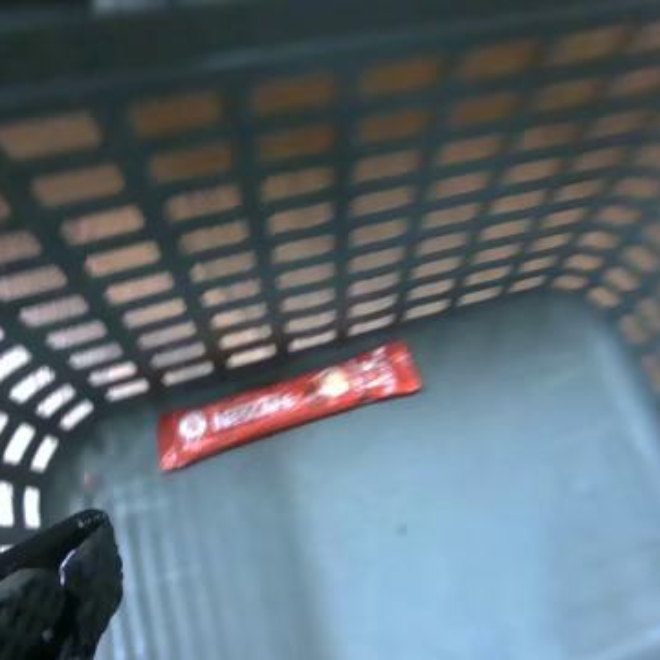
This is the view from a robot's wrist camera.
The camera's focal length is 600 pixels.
**which way to nudge the arm for the red packet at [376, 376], left or right**
left

**How much approach distance remains between the fingertips and the red packet?**
approx. 24.2 cm

